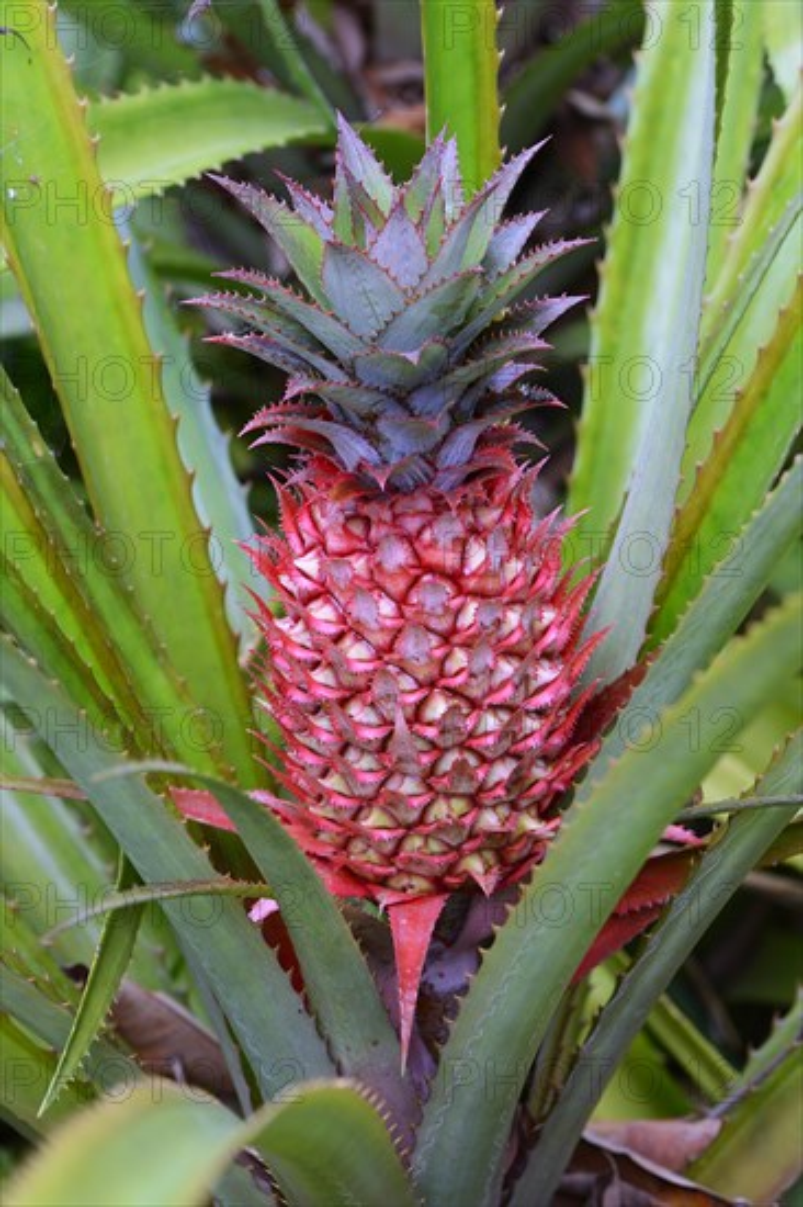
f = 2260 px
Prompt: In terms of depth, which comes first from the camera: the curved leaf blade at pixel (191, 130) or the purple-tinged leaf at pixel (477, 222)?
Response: the purple-tinged leaf

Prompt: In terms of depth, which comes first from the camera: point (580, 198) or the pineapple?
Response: the pineapple

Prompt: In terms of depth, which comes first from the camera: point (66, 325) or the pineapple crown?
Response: the pineapple crown

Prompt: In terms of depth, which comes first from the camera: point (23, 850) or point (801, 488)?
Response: point (801, 488)

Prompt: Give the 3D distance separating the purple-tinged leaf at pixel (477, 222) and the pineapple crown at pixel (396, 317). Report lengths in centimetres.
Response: around 3.8 centimeters

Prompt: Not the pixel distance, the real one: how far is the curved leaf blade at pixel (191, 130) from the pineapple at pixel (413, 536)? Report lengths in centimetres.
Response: around 40.0 centimeters

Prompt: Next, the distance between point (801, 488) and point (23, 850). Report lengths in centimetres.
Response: around 41.0 centimeters

